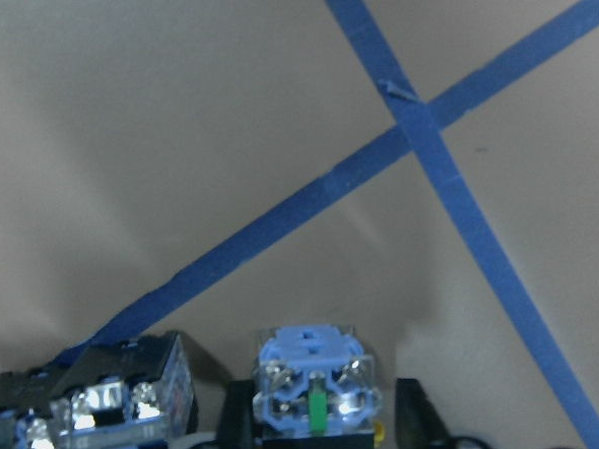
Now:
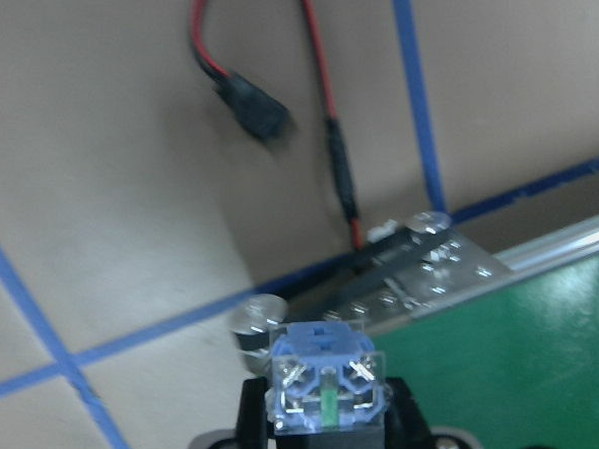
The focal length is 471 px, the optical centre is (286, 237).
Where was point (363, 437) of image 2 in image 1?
moved
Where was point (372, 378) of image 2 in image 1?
moved
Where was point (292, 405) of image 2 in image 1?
moved
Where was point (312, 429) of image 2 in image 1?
moved
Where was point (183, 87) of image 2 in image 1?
out of view
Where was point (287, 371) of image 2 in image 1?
moved
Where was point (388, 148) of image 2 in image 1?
out of view
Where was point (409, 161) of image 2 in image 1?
out of view
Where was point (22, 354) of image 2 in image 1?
out of view
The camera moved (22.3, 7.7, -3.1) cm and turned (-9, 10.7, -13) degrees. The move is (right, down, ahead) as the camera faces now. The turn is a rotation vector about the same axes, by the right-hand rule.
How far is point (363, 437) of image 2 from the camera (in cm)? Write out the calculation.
In image 1: it moved, so can't triangulate
Estimated depth ≈ 13.7 cm
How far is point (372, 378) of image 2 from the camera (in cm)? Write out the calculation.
In image 1: it moved, so can't triangulate
Estimated depth ≈ 13.7 cm
